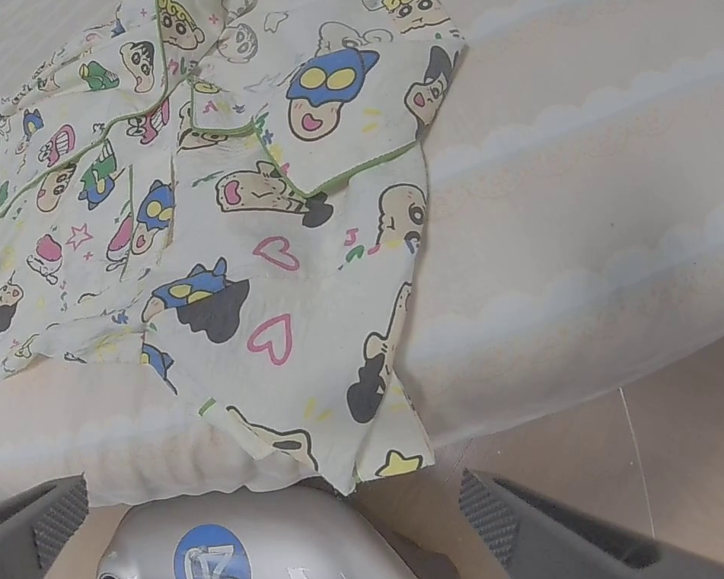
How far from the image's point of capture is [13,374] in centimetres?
22.7

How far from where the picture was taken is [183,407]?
195 millimetres

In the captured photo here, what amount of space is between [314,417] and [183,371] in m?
0.08

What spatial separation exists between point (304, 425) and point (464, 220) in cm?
11.6

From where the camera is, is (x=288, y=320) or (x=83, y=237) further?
(x=83, y=237)

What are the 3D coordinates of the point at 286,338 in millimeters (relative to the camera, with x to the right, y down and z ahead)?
(-32, 21, 169)

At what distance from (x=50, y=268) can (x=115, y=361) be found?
0.11 m

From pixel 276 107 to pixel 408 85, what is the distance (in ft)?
0.23

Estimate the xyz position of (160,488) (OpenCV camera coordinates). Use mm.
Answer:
(-134, 141, 232)

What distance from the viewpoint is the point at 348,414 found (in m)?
0.16

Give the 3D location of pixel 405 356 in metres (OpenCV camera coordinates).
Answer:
(0.020, 0.029, 0.176)

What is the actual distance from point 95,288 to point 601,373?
291 mm

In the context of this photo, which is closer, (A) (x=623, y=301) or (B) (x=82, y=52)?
(A) (x=623, y=301)

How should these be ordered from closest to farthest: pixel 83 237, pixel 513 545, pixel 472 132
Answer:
pixel 513 545, pixel 472 132, pixel 83 237

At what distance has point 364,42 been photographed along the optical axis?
20.8 cm

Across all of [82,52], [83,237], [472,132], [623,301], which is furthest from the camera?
[82,52]

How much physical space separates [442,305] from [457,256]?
23 mm

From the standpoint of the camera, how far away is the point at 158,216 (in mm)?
222

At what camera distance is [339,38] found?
20.8cm

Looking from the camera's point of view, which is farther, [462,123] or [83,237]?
[83,237]

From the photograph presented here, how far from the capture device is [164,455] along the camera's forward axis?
0.20m

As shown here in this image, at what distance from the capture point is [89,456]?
20.8cm

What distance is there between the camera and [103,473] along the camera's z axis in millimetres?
217
